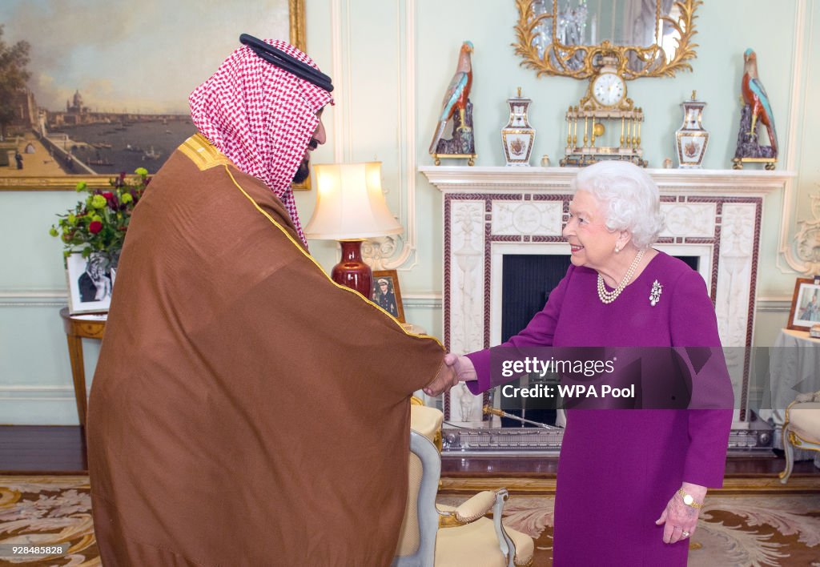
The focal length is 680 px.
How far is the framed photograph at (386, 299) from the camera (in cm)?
435.9
